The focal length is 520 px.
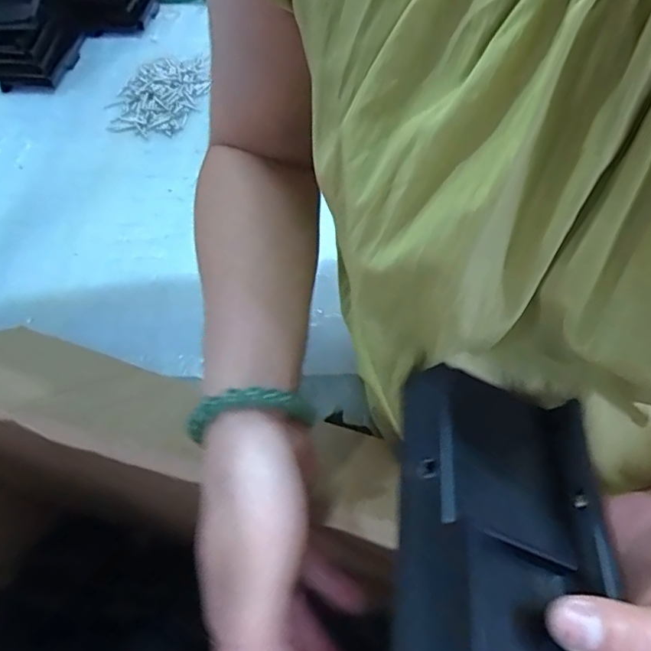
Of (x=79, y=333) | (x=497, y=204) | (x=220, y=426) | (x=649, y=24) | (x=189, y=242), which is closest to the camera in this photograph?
(x=649, y=24)

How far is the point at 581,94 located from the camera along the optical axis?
5.24 inches

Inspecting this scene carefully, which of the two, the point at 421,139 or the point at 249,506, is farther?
the point at 249,506

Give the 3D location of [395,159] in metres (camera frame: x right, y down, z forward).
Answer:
(0.024, -0.056, 0.170)

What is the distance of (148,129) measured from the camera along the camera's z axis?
0.690m

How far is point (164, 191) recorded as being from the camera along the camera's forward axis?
62.8cm

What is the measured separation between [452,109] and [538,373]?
142 millimetres

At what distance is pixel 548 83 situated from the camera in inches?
5.09

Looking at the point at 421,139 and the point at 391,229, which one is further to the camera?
the point at 391,229

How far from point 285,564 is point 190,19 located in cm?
90.1

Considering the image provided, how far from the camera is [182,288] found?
1.802 ft

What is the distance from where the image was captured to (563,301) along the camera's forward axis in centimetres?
17.5

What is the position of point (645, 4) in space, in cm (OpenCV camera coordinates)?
(7.6, -7.6, 11.4)

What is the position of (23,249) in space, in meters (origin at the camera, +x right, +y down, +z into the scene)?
(-0.323, -0.083, 0.582)

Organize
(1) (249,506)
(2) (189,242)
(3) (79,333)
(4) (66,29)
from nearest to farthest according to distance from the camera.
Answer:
(1) (249,506)
(3) (79,333)
(2) (189,242)
(4) (66,29)

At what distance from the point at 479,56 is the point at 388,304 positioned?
99 millimetres

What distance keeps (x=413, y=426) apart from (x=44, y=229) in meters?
0.539

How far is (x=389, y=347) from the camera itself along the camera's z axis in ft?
0.768

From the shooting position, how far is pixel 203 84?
2.446ft

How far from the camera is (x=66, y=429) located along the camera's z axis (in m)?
0.333

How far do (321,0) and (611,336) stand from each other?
15.2cm

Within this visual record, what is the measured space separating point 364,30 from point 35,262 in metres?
0.520

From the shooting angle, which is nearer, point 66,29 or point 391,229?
point 391,229
